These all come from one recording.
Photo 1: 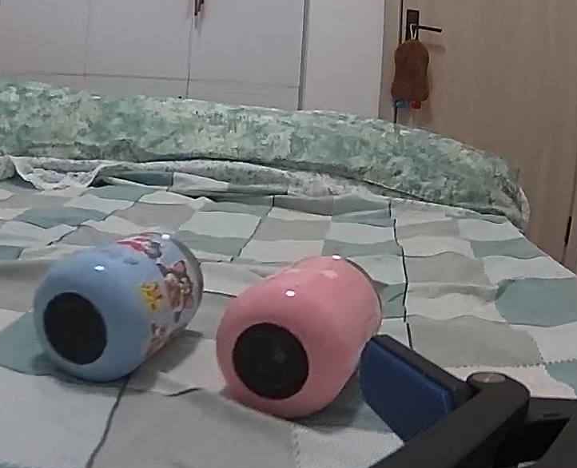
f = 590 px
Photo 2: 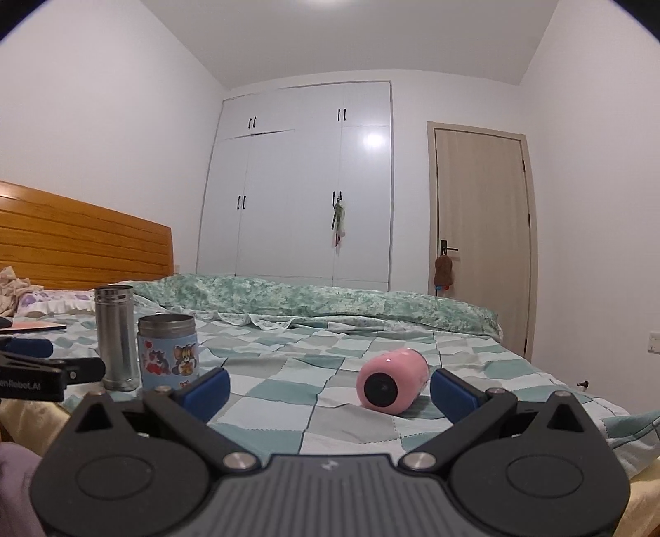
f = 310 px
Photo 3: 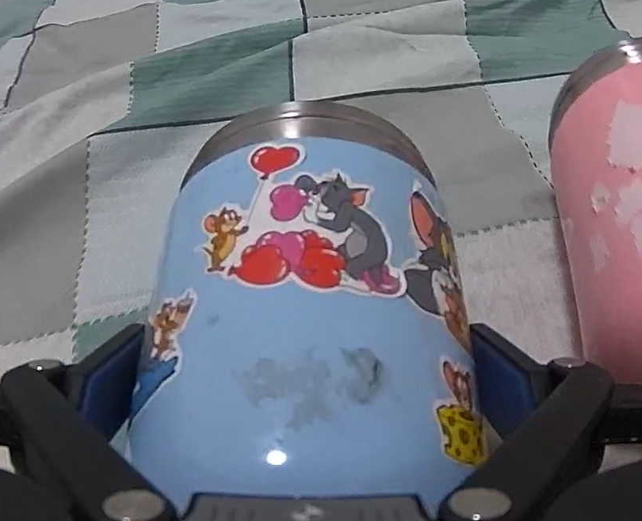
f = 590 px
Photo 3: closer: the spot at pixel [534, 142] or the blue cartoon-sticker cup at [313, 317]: the blue cartoon-sticker cup at [313, 317]
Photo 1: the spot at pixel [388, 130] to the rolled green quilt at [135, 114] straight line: 52.5 cm
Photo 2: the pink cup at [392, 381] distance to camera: 36.8 cm
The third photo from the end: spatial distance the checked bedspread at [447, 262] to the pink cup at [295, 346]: 40.2 cm
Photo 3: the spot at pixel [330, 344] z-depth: 10.4 cm
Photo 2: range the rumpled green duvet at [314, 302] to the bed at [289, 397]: 81.8 cm
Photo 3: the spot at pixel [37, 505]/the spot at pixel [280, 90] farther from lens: the spot at pixel [280, 90]
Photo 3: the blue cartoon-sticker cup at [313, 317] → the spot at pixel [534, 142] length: 18.6 cm
